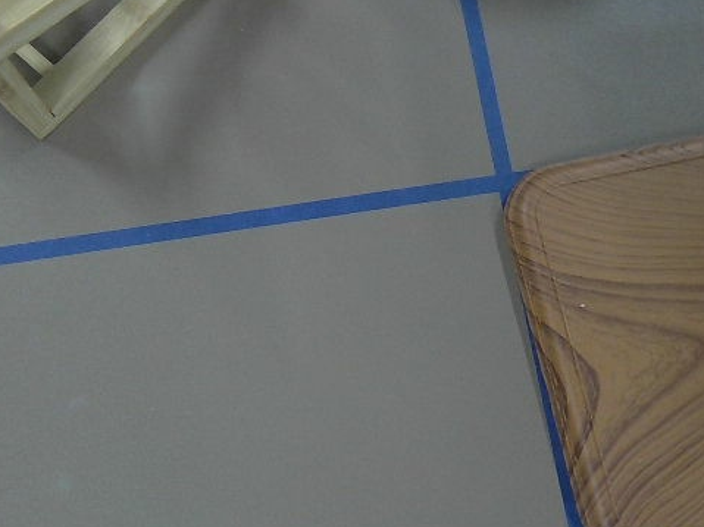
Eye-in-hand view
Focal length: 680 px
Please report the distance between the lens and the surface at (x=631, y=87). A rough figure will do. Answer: ~0.41 m
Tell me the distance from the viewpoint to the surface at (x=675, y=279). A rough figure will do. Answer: ~0.38 m
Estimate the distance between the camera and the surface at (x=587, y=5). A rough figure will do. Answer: ~0.42 m
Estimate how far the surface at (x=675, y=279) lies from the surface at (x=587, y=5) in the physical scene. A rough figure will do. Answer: ~0.17 m
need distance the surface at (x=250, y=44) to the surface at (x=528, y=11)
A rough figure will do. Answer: ~0.17 m
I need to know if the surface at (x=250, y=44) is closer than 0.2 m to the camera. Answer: no
